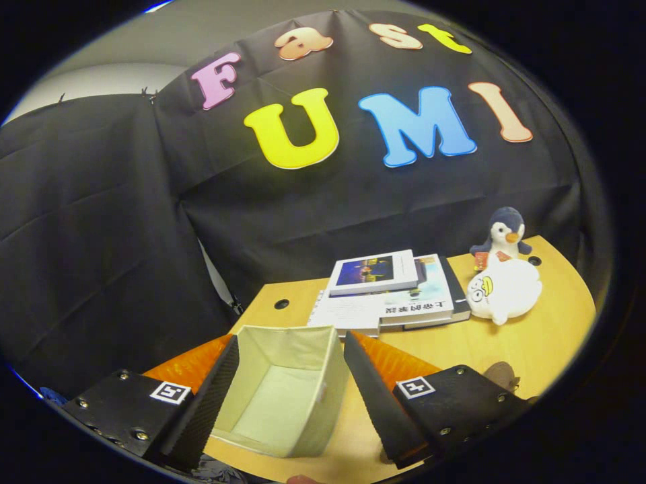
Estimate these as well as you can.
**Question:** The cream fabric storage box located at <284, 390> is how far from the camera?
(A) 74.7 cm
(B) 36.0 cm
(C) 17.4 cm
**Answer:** (B) 36.0 cm

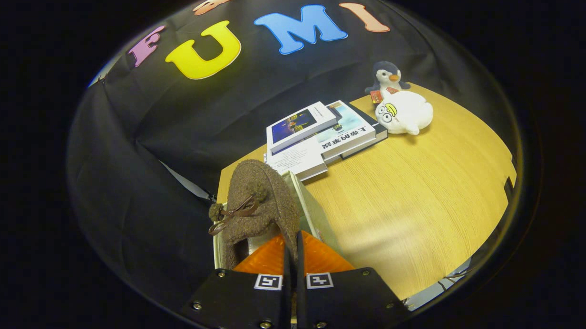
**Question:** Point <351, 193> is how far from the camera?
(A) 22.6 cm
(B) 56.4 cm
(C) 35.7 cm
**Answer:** (C) 35.7 cm

